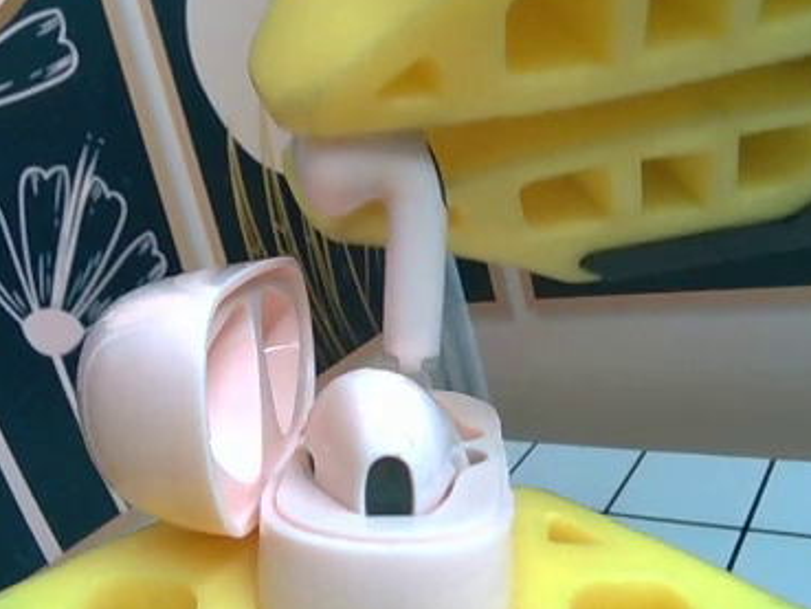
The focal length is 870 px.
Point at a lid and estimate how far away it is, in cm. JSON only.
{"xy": [198, 363], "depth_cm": 6.5}
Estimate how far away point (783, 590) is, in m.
0.51
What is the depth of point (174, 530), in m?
0.07
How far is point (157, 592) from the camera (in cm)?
6.9
